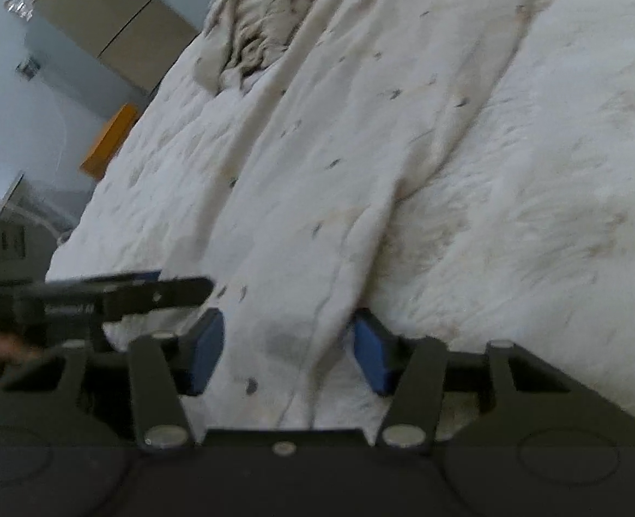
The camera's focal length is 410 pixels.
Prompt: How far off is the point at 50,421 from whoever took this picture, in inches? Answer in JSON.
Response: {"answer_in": 2.1}

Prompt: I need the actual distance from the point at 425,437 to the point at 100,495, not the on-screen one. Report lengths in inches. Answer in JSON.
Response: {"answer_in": 1.9}

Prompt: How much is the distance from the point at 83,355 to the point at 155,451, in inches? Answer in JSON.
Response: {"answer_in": 1.6}

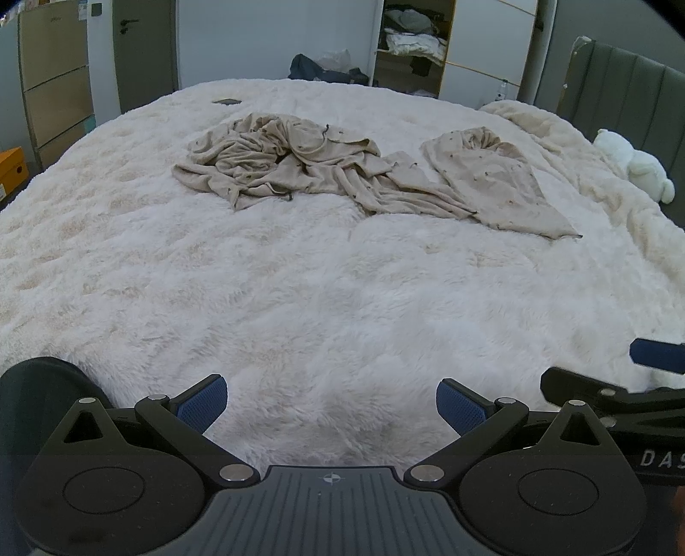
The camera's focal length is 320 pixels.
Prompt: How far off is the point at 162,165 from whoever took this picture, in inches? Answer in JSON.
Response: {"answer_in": 20.2}

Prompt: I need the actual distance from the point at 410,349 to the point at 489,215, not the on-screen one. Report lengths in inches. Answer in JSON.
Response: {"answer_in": 12.2}

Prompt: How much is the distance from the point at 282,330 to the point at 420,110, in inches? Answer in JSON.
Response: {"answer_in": 36.9}

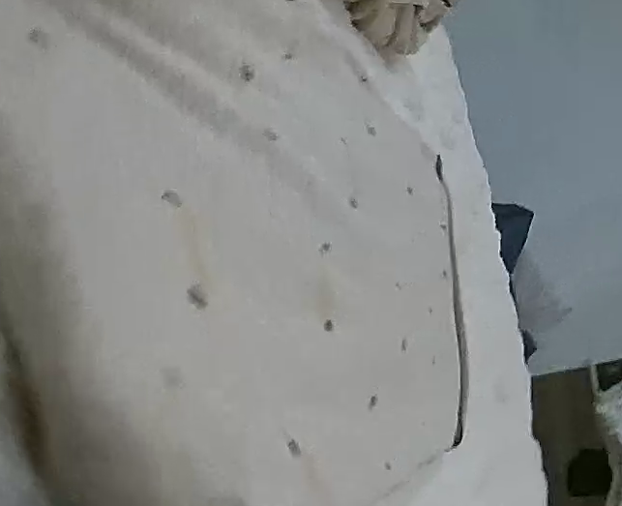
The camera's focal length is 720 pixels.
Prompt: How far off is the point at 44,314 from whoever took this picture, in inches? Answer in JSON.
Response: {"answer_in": 5.5}

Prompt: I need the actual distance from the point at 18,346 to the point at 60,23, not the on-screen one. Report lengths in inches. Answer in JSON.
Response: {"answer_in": 3.6}

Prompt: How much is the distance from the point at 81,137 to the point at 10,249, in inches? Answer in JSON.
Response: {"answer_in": 1.6}

